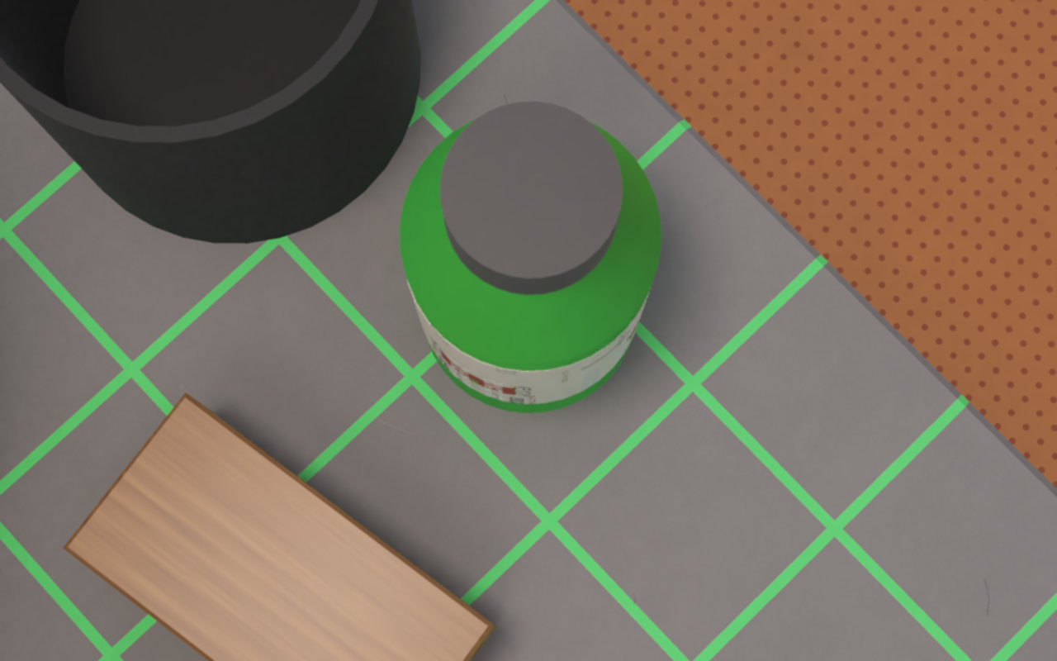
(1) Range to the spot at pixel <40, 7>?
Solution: roughly 0.348 meters
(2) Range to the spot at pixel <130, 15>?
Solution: roughly 0.369 meters
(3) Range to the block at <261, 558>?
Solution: roughly 0.319 meters
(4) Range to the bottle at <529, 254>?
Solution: roughly 0.264 meters
